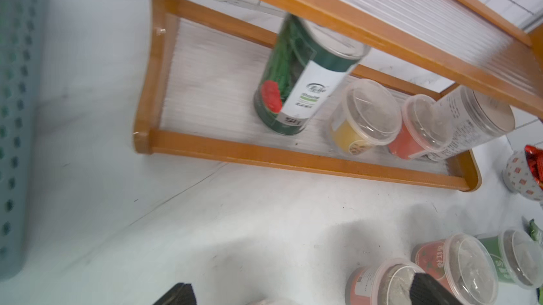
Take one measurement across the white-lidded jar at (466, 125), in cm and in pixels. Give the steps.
Real size ≈ 7.8 cm
Edges: (452, 91), (475, 146)
Size in the image = √((475 − 452)² + (146 − 91)²) = 60 px
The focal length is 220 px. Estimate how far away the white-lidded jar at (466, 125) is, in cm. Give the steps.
Depth = focal length × real size ÷ size in the image = 220 × 7.8 ÷ 60 = 28.6 cm
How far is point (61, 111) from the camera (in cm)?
19.5
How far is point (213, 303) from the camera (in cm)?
19.3
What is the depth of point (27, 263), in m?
0.157
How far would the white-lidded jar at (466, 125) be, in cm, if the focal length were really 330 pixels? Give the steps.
Depth = focal length × real size ÷ size in the image = 330 × 7.8 ÷ 60 = 42.9 cm
